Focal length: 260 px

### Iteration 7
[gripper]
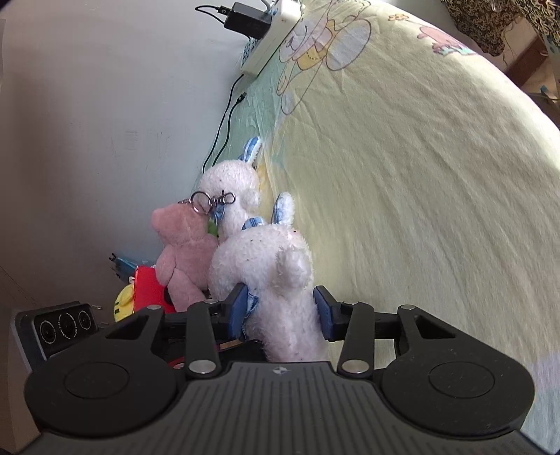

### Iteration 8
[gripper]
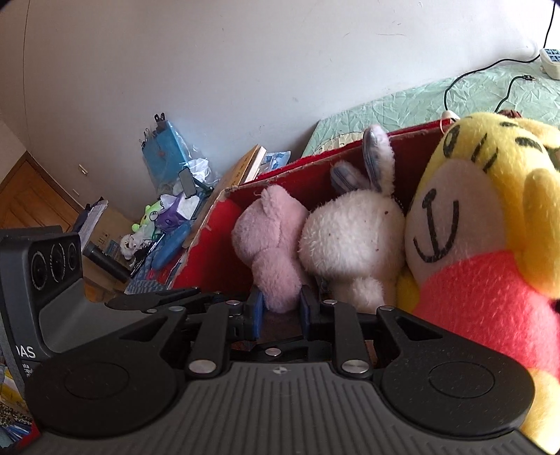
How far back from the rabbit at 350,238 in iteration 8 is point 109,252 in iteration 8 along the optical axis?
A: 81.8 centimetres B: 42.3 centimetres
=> A
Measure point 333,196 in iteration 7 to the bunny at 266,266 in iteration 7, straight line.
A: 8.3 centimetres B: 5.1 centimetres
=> A
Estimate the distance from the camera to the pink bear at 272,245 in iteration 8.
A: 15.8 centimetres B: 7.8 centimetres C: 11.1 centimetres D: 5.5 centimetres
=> A
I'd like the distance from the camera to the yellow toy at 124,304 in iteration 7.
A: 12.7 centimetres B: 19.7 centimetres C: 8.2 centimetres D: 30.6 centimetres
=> D
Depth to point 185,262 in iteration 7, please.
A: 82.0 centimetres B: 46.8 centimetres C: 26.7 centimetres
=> C
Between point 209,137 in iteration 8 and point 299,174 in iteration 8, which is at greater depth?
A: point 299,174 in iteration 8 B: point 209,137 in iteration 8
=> B
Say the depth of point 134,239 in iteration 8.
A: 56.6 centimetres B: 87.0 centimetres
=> B
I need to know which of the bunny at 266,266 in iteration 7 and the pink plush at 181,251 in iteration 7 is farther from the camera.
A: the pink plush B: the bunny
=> A
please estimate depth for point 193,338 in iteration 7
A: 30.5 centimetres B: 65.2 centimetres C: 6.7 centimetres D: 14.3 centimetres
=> C
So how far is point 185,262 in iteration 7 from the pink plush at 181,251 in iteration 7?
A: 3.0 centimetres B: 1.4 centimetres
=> B
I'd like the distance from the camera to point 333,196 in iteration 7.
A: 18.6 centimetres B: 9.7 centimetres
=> A
